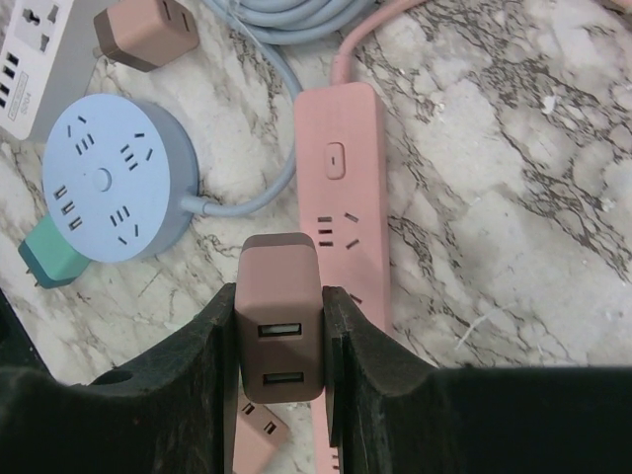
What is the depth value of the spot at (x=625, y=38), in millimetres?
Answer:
approximately 197 mm
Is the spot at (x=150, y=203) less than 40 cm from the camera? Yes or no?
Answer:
yes
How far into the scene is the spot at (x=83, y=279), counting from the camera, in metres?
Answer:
approximately 0.324 m
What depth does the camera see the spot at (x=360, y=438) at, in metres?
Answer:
approximately 0.083 m
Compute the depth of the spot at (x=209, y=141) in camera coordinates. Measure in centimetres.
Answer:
approximately 27.4 cm
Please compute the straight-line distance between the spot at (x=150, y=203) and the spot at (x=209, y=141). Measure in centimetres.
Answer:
approximately 5.5 cm
